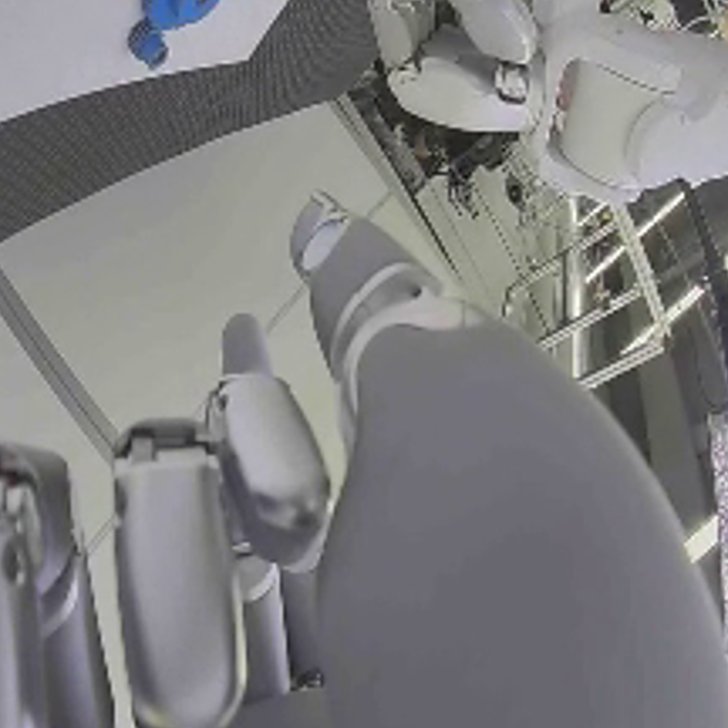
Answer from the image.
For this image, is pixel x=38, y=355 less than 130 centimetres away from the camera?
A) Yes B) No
A) Yes
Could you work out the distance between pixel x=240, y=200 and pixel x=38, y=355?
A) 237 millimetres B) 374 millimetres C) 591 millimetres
C) 591 millimetres
